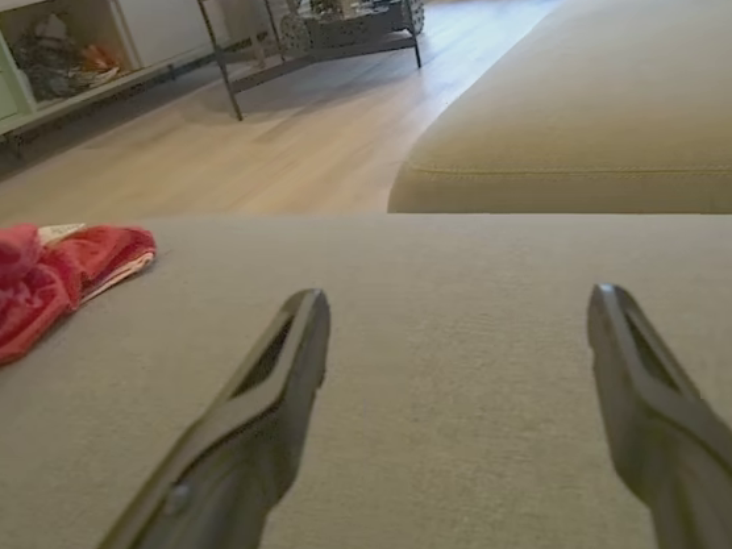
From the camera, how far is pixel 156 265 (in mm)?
498

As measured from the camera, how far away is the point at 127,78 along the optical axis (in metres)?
2.58

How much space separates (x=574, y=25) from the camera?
972mm

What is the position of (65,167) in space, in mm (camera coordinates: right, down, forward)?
(-981, -354, 2261)

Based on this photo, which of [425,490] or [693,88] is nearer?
[425,490]

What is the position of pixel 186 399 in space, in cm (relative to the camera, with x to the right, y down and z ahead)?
(-8.7, 6.1, 33.5)

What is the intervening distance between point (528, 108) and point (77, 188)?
168.7 cm

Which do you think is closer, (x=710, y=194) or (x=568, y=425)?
(x=568, y=425)

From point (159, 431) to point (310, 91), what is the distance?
2280 millimetres

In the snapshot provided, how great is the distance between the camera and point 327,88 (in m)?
2.44

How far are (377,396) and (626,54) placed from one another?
0.67m

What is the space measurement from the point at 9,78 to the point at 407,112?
4.234 ft

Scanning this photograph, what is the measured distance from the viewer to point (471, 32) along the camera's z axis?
285.0 centimetres

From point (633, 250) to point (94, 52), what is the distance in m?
2.68

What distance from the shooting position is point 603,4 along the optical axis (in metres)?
1.07

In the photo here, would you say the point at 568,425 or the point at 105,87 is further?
the point at 105,87

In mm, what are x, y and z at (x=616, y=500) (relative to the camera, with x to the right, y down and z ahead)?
(86, 78, 218)

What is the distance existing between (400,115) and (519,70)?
1.19m

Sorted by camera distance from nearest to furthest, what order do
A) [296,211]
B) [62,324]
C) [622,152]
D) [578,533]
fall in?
[578,533] < [62,324] < [622,152] < [296,211]

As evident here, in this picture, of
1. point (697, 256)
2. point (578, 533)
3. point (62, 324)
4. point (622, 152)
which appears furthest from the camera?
point (622, 152)

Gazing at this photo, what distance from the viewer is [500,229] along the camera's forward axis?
16.71 inches

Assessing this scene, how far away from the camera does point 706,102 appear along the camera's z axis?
58.6cm

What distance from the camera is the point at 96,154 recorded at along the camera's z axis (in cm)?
232.8
